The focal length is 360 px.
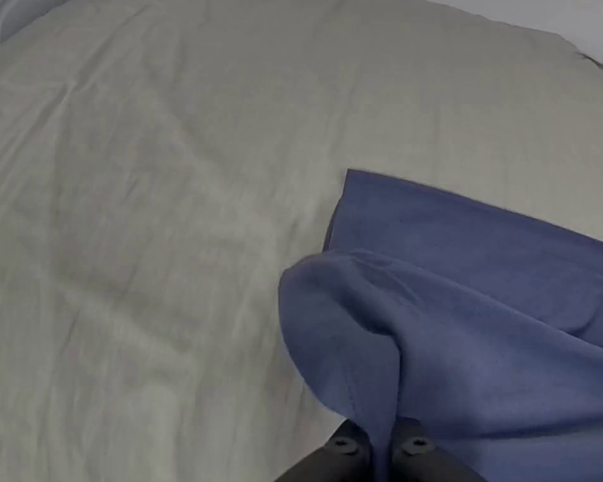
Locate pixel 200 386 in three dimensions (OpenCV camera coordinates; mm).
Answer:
(-69, 92, 217)

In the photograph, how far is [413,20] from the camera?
0.620 m

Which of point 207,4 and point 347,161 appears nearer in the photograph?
point 347,161

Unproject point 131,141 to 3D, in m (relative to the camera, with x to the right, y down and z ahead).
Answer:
(-0.187, -0.107, 0.356)

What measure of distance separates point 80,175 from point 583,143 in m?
0.636

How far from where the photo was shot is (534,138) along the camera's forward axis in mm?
387

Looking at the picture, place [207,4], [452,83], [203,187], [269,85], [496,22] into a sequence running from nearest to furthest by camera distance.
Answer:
1. [203,187]
2. [269,85]
3. [452,83]
4. [207,4]
5. [496,22]

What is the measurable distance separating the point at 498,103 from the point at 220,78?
1.236ft

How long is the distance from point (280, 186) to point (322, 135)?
8.4 centimetres

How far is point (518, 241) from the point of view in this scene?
26.2cm

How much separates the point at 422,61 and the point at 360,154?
26.6 centimetres

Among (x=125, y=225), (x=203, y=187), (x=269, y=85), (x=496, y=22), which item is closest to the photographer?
(x=125, y=225)

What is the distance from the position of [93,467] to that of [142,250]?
16.6 cm

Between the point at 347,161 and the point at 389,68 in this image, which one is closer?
the point at 347,161

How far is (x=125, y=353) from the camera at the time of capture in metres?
0.228

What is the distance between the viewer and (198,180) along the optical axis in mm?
321

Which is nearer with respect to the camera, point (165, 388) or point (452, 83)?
point (165, 388)

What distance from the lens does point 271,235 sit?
28.6 centimetres

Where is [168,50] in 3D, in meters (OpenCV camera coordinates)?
(-0.215, -0.288, 0.485)

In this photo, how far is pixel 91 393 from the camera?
21.0 cm

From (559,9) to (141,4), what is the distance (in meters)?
1.089

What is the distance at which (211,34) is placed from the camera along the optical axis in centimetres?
51.8

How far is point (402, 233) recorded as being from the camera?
10.45 inches
